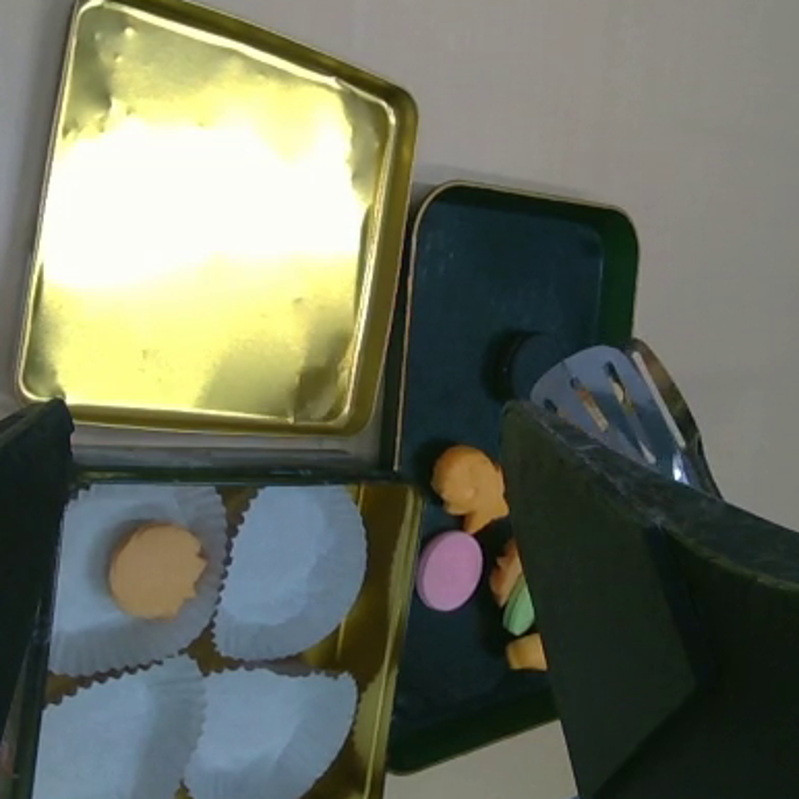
### From the camera's view, to reach the pink cookie seen at [450, 564], which way must the paper cup seen at [299, 545] travel horizontally?
Right

### Tell me whether the paper cup seen at [299, 545] is left or right of the tan cookie seen at [156, 566] in the image.
Right

### With fingers that open to 2 centimeters, is the tan cookie seen at [156, 566] narrow enough for the gripper to close around it? Answer yes or no.
No

